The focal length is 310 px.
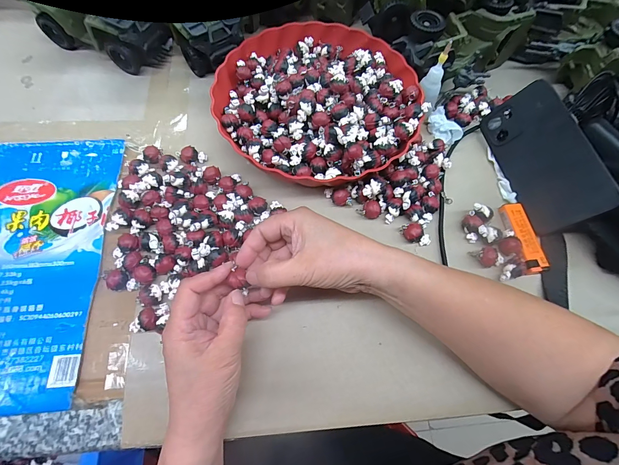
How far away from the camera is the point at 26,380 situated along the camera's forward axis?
0.271 metres

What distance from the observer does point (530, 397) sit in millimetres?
251

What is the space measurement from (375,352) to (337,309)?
0.172 feet

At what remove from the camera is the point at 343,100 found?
1.176 ft

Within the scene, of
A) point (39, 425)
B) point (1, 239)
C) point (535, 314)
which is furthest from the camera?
point (1, 239)

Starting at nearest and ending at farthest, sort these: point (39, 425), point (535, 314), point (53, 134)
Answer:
point (535, 314) → point (39, 425) → point (53, 134)

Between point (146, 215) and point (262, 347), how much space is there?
184 mm

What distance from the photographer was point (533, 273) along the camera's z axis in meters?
0.320

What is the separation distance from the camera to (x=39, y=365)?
27.7cm

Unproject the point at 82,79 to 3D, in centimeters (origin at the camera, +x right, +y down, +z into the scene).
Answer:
(-31.8, -21.5, 43.4)

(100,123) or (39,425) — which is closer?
(39,425)

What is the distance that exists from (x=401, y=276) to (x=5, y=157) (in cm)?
46.4

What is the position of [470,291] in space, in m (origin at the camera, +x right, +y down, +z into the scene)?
(0.129, 0.047, 0.248)

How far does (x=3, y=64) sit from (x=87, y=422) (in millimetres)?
500

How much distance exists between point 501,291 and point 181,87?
0.455 meters

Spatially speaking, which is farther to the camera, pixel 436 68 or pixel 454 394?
pixel 436 68

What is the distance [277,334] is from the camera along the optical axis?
295mm

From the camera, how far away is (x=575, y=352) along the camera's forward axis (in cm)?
22.8

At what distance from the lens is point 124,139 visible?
1.272 ft

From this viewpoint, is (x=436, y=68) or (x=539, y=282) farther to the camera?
(x=436, y=68)

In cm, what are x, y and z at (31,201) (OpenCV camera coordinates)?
(-30.9, -3.5, 34.4)

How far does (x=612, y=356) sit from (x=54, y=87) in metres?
0.673

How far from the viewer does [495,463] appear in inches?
7.89
